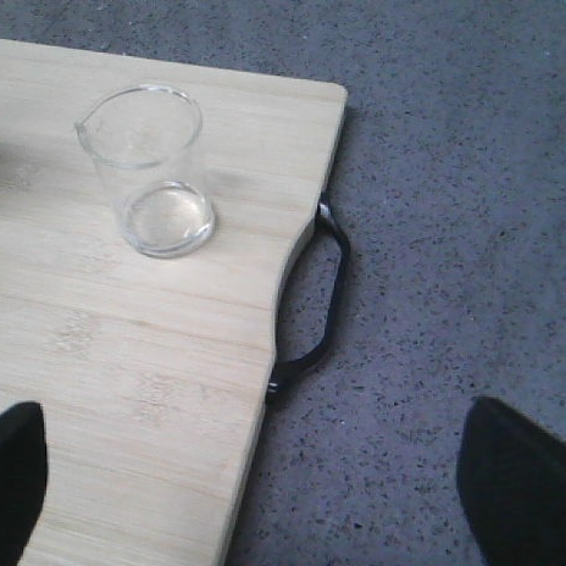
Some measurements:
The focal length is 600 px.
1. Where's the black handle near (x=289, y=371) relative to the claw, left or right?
right
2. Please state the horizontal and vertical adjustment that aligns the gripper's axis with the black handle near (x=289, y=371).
right: 0.012 m, down: 0.048 m
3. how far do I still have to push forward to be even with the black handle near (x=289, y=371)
0.113 m
